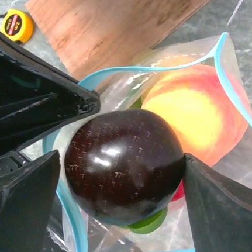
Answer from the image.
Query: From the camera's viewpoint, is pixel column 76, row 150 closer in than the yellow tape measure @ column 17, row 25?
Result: Yep
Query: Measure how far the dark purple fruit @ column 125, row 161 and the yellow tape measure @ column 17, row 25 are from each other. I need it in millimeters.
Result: Estimated: 419 millimeters.
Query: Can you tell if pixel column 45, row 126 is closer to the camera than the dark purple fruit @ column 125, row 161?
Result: Nope
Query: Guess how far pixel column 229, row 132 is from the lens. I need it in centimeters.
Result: Roughly 16.2 centimeters.
